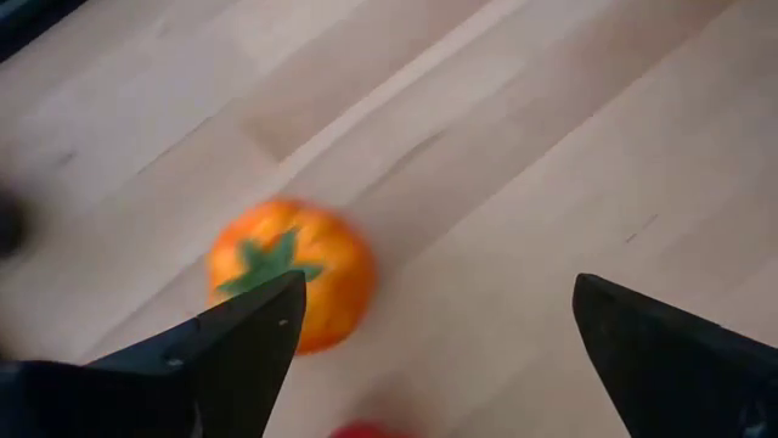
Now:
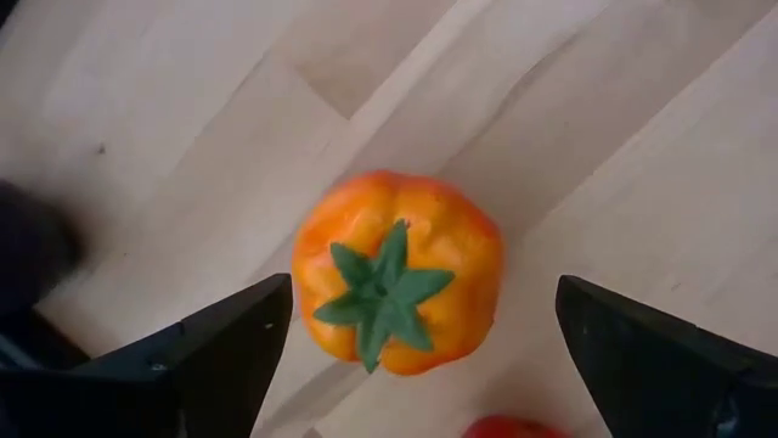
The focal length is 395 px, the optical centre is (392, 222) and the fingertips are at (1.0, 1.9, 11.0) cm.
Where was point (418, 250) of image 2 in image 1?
[303, 247]
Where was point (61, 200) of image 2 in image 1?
[18, 192]
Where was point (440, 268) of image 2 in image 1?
[316, 262]
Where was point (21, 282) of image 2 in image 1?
out of view
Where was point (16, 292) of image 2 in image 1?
out of view
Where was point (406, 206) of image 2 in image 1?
[300, 219]
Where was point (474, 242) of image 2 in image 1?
[344, 247]
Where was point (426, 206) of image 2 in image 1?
[314, 220]
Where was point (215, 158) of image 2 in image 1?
[164, 178]
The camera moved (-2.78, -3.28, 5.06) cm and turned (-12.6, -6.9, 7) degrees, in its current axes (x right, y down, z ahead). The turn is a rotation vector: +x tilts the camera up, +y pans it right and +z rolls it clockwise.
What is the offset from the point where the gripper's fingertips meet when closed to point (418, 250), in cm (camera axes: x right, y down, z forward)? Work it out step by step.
Same point in image 1: (303, 247)
Lens distortion: small
With the camera's turn undone = (303, 247) rotated by (12.6, 6.9, -7) degrees = (350, 168)
Shift in y = 168 - 250 = -82 px
Pixels from centre = 168 - 222 = -54 px
Depth = (focal length * move down - pixels from centre * move ahead) / shift = (395 * (-3.28) - (-54) * 5.06) / (-82) = (-1295.6 - (-273.24)) / (-82) = -1022.36 / (-82) = 12.5 cm
Right of the camera = (x - centre x) * depth / focal length = (418 - 392) * 12.5 / 395 = 0.8 cm
Down from the camera = (y - centre y) * depth / focal length = (250 - 222) * 12.5 / 395 = 0.9 cm
From the fingertips = (right, down, depth) - fingertips = (0.8, 0.9, 12.5) - (1.0, 1.9, 11.0) = (-0.2, -1.0, 1.5) cm
Between the fingers? no
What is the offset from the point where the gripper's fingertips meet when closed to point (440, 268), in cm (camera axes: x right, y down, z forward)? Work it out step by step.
Same point in image 1: (316, 262)
Lens distortion: small
With the camera's turn undone = (316, 262) rotated by (12.6, 6.9, -7) degrees = (365, 181)
Shift in y = 181 - 268 = -87 px
Pixels from centre = 181 - 222 = -41 px
Depth = (focal length * move down - pixels from centre * move ahead) / shift = (395 * (-3.28) - (-41) * 5.06) / (-87) = (-1295.6 - (-207.46)) / (-87) = -1088.14 / (-87) = 12.5 cm
Right of the camera = (x - centre x) * depth / focal length = (440 - 392) * 12.5 / 395 = 1.5 cm
Down from the camera = (y - centre y) * depth / focal length = (268 - 222) * 12.5 / 395 = 1.5 cm
From the fingertips = (right, down, depth) - fingertips = (1.5, 1.5, 12.5) - (1.0, 1.9, 11.0) = (0.5, -0.4, 1.5) cm
Between the fingers? no
